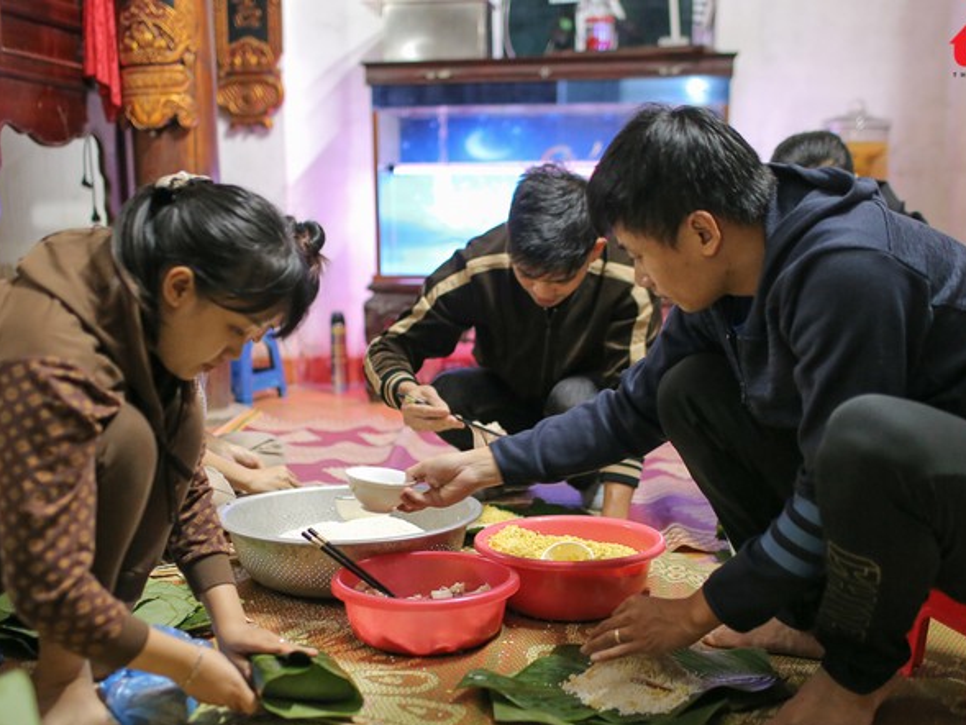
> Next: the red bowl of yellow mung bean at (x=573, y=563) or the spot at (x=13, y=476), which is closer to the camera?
spot at (x=13, y=476)
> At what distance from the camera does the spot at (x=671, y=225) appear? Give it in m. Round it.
2.2
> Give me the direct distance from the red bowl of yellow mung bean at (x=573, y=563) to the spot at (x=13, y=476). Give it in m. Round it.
1.0
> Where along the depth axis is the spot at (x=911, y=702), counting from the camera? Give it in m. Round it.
2.3
